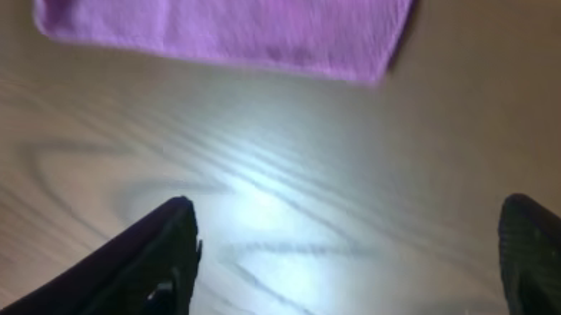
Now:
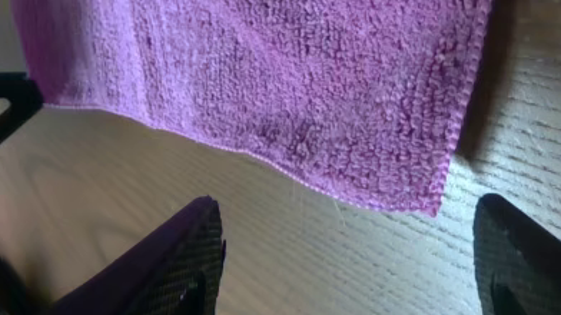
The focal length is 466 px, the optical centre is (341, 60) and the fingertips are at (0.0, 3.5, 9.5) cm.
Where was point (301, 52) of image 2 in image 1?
[310, 15]
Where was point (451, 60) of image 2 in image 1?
[393, 21]
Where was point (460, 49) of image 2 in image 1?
[398, 11]
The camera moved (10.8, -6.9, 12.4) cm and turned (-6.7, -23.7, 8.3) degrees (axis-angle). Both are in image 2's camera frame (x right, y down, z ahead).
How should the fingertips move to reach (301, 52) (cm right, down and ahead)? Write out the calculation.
Match in image 1: (310, 15)
Lens distortion: small
Corrected for the turn = (310, 15) rotated by (6.7, 23.7, -8.3) degrees = (499, -55)
Parallax in x = 499 - 301 = 198 px
Pixels from centre = 499 - 341 = 158 px
Depth = (focal length * move right - pixels from centre * move ahead) / parallax = (466 * 10.8 - 158 * 12.4) / 198 = (5032.8 - 1959.2) / 198 = 3073.6 / 198 = 15.5 cm
Right of the camera = (x - centre x) * depth / focal length = (301 - 341) * 15.5 / 466 = -1.3 cm
Down from the camera = (y - centre y) * depth / focal length = (52 - 60) * 15.5 / 466 = -0.3 cm
Offset = (right, down, depth) - fingertips = (-1.3, -0.3, 15.5) - (0.0, 3.5, 9.5) = (-1.3, -3.8, 6.0) cm
Between the fingers? no
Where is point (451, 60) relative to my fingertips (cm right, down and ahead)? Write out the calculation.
Match in image 1: (393, 21)
Lens distortion: small
Corrected for the turn = (393, 21) rotated by (6.7, 23.7, -8.3) degrees = (601, -69)
Parallax in x = 601 - 451 = 150 px
Pixels from centre = 601 - 341 = 260 px
Depth = (focal length * move right - pixels from centre * move ahead) / parallax = (466 * 10.8 - 260 * 12.4) / 150 = (5032.8 - 3224) / 150 = 1808.8 / 150 = 12.1 cm
Right of the camera = (x - centre x) * depth / focal length = (451 - 341) * 12.1 / 466 = 2.9 cm
Down from the camera = (y - centre y) * depth / focal length = (60 - 60) * 12.1 / 466 = 0.0 cm
Offset = (right, down, depth) - fingertips = (2.9, 0.0, 12.1) - (0.0, 3.5, 9.5) = (2.9, -3.5, 2.6) cm
Between the fingers? no
